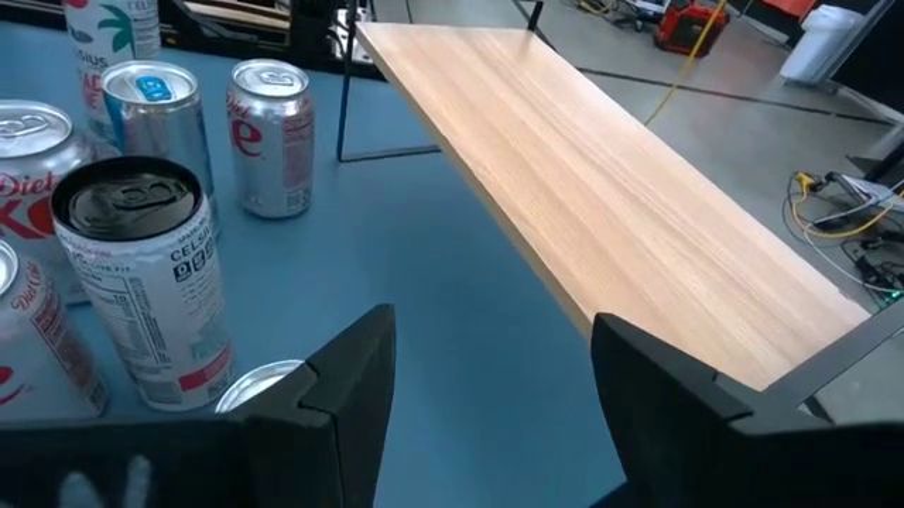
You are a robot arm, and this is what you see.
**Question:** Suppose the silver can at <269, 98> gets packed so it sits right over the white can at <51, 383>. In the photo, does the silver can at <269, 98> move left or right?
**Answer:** left

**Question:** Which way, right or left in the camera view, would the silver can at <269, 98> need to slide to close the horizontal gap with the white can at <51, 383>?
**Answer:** left

